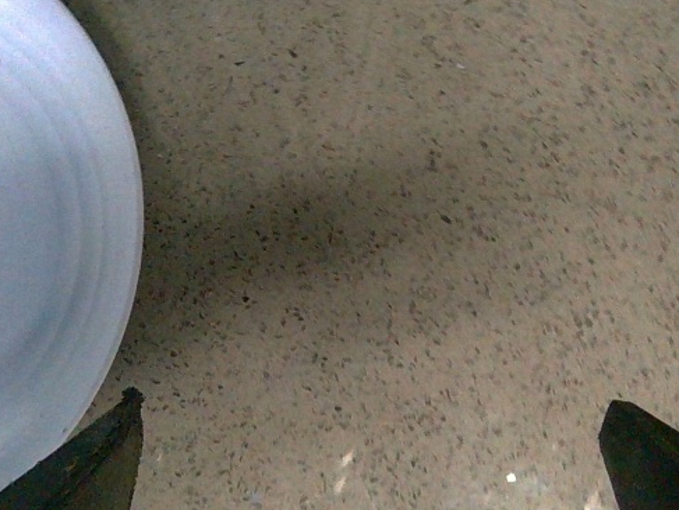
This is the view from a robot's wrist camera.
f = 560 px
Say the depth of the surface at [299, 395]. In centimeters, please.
19.6 cm
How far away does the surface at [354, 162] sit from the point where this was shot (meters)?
0.208 m
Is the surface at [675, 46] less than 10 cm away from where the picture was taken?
no
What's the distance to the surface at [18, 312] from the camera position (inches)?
7.4 in
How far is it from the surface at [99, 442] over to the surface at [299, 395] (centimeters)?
12.0 cm
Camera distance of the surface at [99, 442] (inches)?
3.2 in
